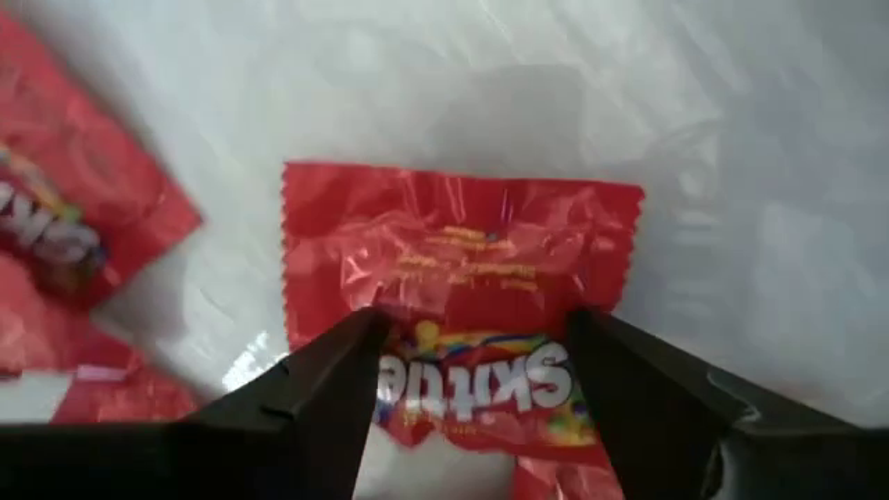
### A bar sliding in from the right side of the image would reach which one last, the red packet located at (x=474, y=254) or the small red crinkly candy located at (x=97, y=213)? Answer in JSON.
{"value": "the small red crinkly candy"}

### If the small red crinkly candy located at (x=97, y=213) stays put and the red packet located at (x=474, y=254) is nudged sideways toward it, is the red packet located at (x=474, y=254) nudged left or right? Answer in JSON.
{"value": "left"}

